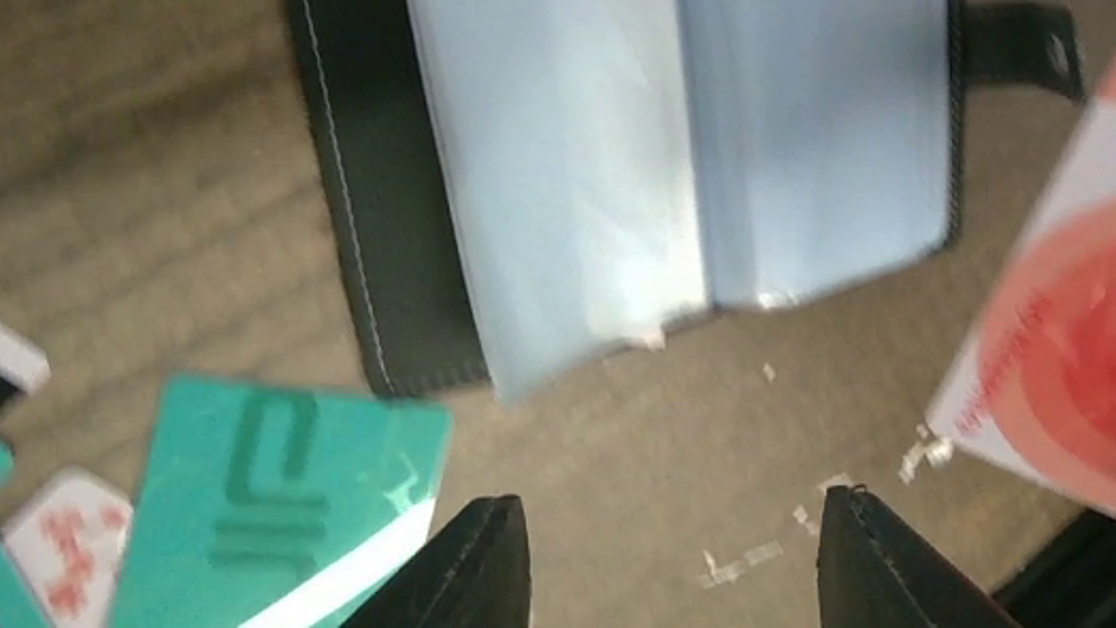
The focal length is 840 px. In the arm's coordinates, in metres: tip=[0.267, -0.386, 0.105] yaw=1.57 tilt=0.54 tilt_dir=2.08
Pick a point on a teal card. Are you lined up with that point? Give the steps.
Teal card: at (286, 499)
Spot straight below the gripper: (508, 372)
Offset right in the image ≈ -0.039 m
Offset up in the image ≈ -0.028 m
Image right, in the arm's axes = (cos(yaw), sin(yaw)) = (cos(1.57), sin(1.57)) = (0.001, 1.000)
Image up, in the arm's axes = (-sin(yaw), cos(yaw)) = (-1.000, 0.001)
Move = offset right × image right + offset up × image up = -0.039 × (0.001, 1.000) + (-0.028) × (-1.000, 0.001) = (0.028, -0.039) m
Target = tip + move = (0.267, -0.386) + (0.028, -0.039) = (0.295, -0.425) m
Distance to move = √(0.028² + (-0.039)²) = 0.048 m
Lined up (within 0.02 m)? 0.048 ≥ 0.02, so no
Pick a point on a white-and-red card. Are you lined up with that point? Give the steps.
White-and-red card: at (69, 539)
Spot straight below the gripper: (508, 372)
Offset right in the image ≈ -0.075 m
Offset up in the image ≈ -0.027 m
Image right, in the arm's axes = (cos(yaw), sin(yaw)) = (cos(1.57), sin(1.57)) = (0.001, 1.000)
Image up, in the arm's axes = (-sin(yaw), cos(yaw)) = (-1.000, 0.001)
Move = offset right × image right + offset up × image up = -0.075 × (0.001, 1.000) + (-0.027) × (-1.000, 0.001) = (0.027, -0.075) m
Target = tip + move = (0.267, -0.386) + (0.027, -0.075) = (0.294, -0.461) m
Distance to move = √(0.027² + (-0.075)²) = 0.080 m
Lined up (within 0.02 m)? 0.080 ≥ 0.02, so no
